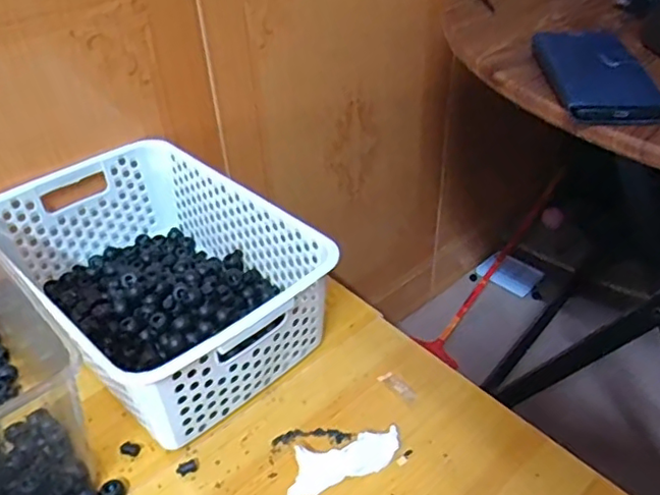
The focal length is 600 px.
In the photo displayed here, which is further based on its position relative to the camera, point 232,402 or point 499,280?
point 499,280

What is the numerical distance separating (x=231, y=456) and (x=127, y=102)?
0.38 metres

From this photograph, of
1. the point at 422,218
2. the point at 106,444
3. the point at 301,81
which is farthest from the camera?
the point at 422,218

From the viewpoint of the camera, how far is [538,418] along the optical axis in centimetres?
115.7

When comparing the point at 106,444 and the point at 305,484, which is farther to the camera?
the point at 106,444

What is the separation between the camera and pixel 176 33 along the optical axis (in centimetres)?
65.8

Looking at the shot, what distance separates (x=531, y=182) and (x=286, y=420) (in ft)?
3.23

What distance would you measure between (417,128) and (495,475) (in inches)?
25.01

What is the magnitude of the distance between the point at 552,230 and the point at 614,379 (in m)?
0.38

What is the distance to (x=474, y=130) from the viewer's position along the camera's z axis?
1318 mm

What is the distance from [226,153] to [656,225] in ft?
2.98

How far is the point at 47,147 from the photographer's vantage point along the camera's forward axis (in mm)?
627

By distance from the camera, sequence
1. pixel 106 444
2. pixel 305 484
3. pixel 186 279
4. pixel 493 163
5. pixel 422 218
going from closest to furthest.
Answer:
pixel 305 484, pixel 106 444, pixel 186 279, pixel 422 218, pixel 493 163

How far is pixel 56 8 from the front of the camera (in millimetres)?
576

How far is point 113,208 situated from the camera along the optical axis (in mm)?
688

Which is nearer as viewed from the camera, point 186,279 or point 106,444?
point 106,444

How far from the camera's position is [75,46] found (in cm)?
60.2

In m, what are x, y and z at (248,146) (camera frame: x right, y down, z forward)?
(-0.103, -0.128, 0.777)

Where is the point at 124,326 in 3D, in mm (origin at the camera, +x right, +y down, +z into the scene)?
(-181, 70, 554)

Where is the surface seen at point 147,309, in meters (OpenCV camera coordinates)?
(-0.164, 0.056, 0.561)

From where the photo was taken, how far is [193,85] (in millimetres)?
699

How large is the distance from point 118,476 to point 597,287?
3.763 ft

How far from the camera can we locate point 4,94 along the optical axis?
1.913 ft
